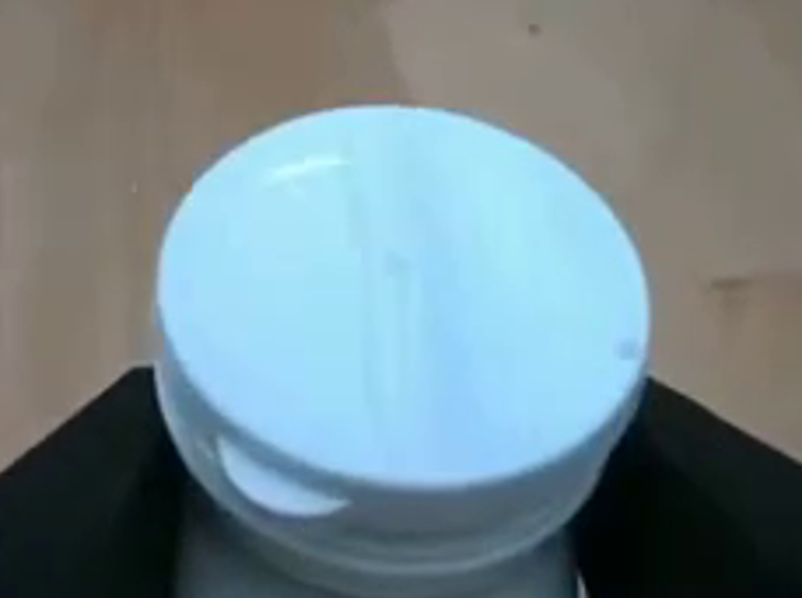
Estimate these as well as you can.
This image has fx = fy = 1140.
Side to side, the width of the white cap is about 1.5 in.
